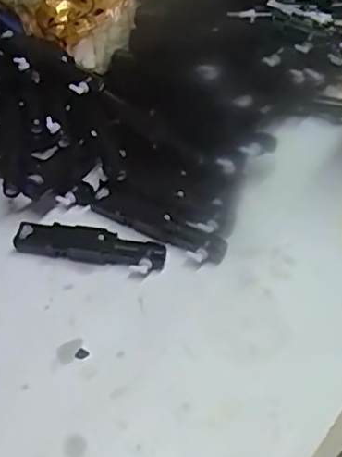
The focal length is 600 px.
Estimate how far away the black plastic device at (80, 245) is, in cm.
47.6
